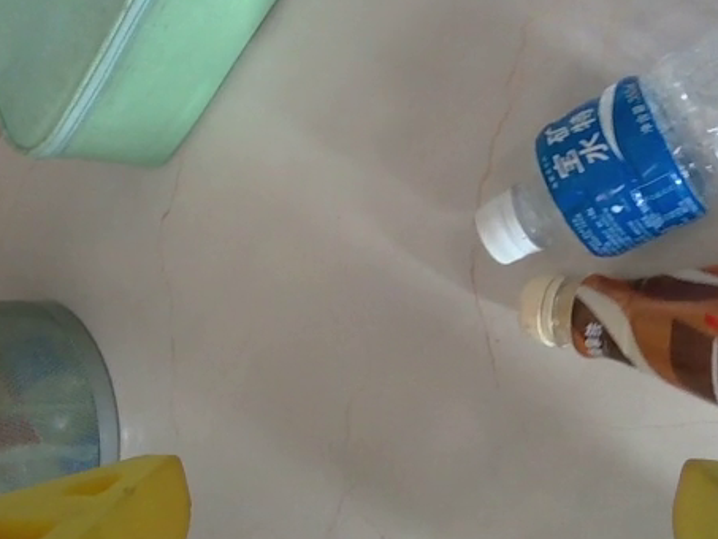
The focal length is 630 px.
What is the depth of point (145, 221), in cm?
47.6
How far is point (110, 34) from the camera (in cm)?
34.7
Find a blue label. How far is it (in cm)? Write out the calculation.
Location: (618, 186)
Endpoints: (579, 107), (648, 239)
Size in pixels = √((648 − 579)² + (239 − 107)²) = 149 px
Real size ≈ 5.9 cm
Depth = focal length × real size / size in pixels = 630 × 5.9 / 149 = 24.9 cm
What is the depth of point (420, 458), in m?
0.351
